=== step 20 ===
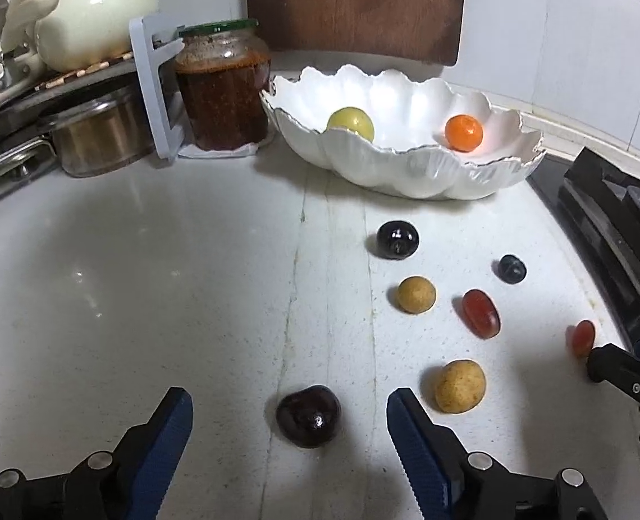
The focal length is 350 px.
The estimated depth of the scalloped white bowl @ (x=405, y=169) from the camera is 23.1cm.
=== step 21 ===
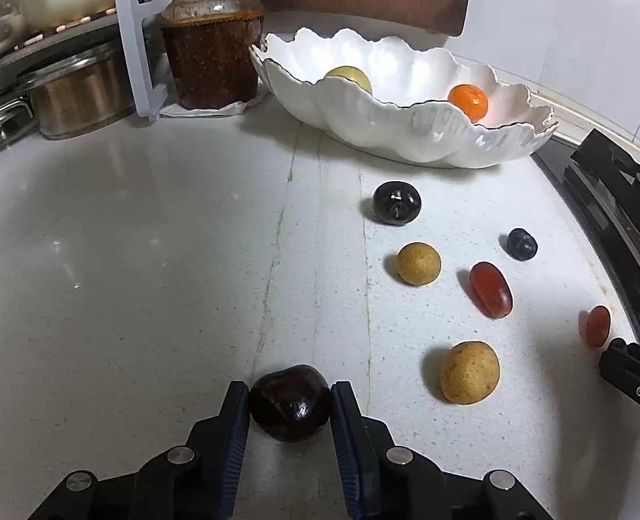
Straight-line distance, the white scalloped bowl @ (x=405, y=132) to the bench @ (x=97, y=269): 20.2cm.
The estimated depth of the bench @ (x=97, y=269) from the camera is 16.5cm.
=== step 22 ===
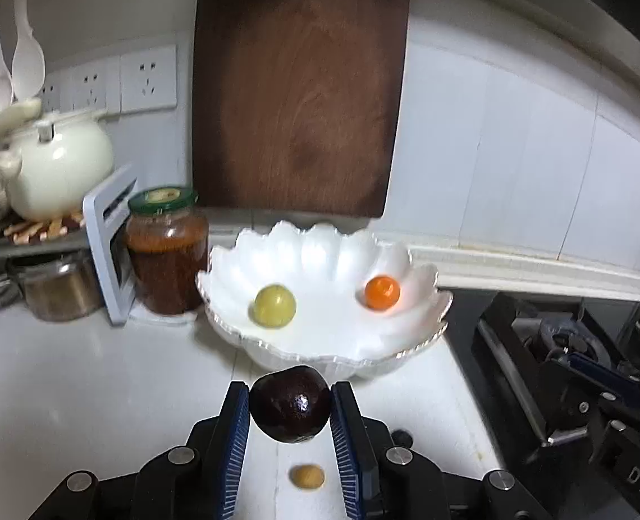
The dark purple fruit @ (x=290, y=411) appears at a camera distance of 10.4cm.
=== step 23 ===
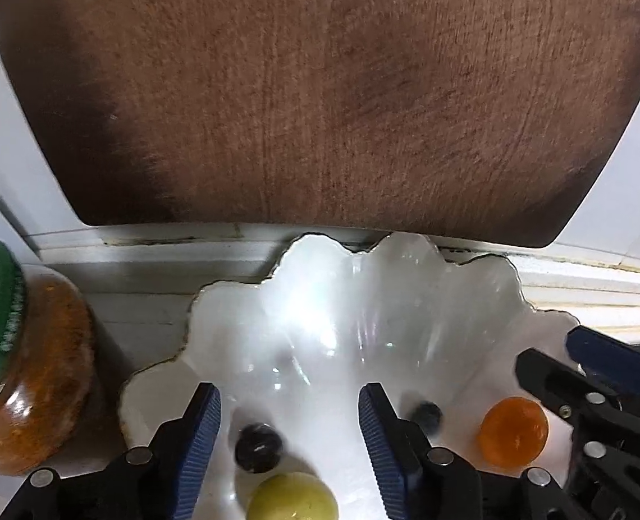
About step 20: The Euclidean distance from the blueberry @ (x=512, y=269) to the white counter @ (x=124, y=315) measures 26.2cm.
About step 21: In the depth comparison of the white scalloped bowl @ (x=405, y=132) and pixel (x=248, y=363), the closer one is pixel (x=248, y=363).
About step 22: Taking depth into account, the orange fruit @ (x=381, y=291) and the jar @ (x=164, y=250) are 25.6cm apart.
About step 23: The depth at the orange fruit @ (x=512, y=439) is 15.3cm.
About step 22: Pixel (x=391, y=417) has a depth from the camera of 29.6cm.
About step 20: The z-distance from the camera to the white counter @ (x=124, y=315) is 19.2cm.
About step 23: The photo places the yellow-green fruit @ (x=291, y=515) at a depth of 12.2cm.
